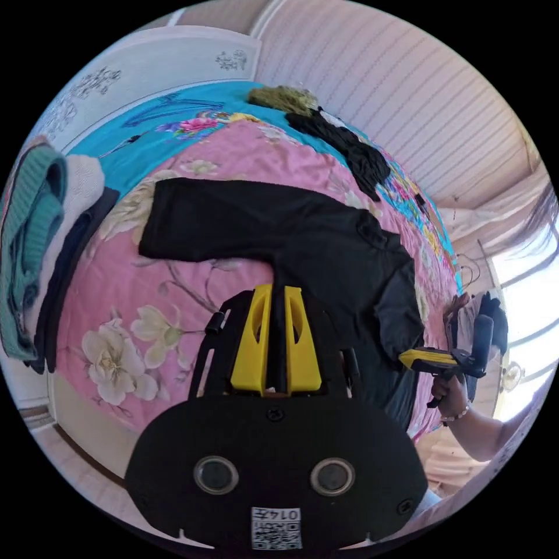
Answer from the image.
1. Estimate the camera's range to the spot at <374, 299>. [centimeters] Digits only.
31.8
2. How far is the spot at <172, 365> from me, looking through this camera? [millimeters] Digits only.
157
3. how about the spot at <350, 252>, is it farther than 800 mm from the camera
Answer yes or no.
no
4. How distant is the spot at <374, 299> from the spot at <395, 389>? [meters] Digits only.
0.217
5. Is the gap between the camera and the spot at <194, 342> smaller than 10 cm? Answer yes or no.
no
